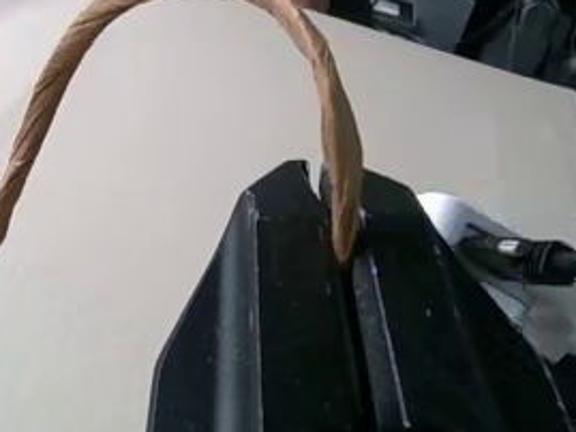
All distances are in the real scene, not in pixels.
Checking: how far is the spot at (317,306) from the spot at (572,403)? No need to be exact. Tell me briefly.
It's about 0.20 metres.

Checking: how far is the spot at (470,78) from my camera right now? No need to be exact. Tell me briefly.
It's roughly 0.59 metres from the lens.

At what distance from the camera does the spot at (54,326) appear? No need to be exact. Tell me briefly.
Estimated at 0.32 metres.

